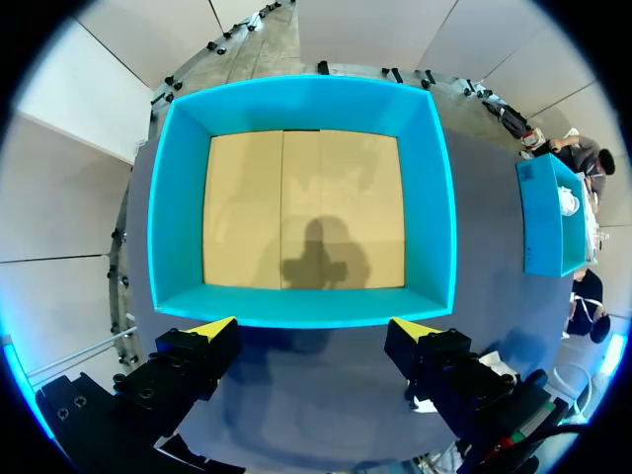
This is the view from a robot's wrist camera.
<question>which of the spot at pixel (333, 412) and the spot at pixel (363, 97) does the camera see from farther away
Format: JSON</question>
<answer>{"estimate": "spot at pixel (333, 412)"}</answer>
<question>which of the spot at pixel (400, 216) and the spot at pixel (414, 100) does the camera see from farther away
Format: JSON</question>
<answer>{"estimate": "spot at pixel (400, 216)"}</answer>
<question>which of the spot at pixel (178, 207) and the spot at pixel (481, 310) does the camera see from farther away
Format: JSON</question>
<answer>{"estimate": "spot at pixel (481, 310)"}</answer>
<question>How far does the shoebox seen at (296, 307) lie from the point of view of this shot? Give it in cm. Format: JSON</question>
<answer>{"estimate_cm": 24.9}</answer>
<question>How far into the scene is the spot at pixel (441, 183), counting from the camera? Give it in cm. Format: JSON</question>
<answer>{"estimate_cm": 21.7}</answer>
